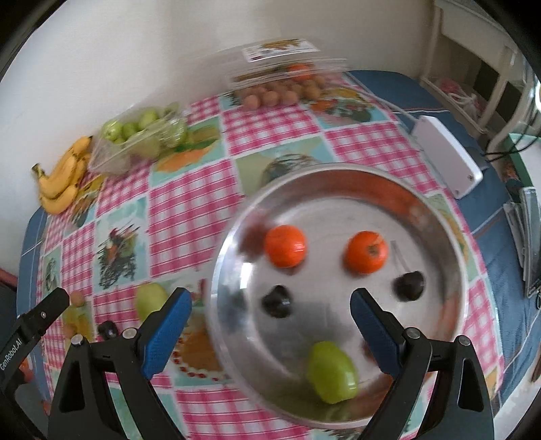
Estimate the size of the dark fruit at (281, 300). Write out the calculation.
Real span ≈ 2.4 cm
Edge pixels: (268, 314), (289, 293)
Span in the image = √((289 − 268)² + (314 − 293)²) = 30 px
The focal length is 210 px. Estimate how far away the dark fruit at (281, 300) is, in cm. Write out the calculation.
Distance = focal length × real span ÷ span in the image = 210 × 2.4 ÷ 30 = 16.8 cm
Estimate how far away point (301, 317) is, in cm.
17.0
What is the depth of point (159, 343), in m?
0.069
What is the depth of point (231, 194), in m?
0.227
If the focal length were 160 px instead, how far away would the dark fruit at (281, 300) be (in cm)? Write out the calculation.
Distance = focal length × real span ÷ span in the image = 160 × 2.4 ÷ 30 = 12.8 cm
